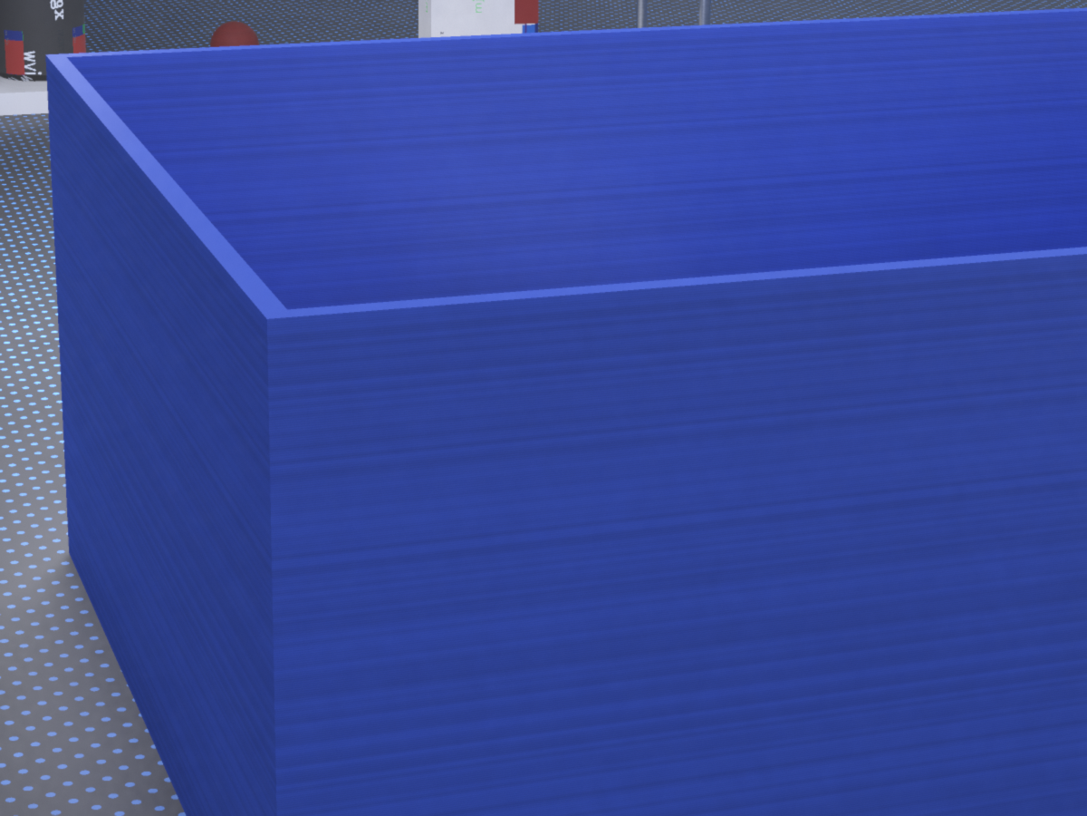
The scene depth at the spot at column 1061, row 345 is 774 mm.
Between the spot at column 235, row 309 and the spot at column 205, row 770, the more distant from the lens is the spot at column 205, row 770.
The segment joining the spot at column 1061, row 345 and the spot at column 522, row 723 has a length of 200 mm.
The image puts the spot at column 522, row 723 at a depth of 752 mm.
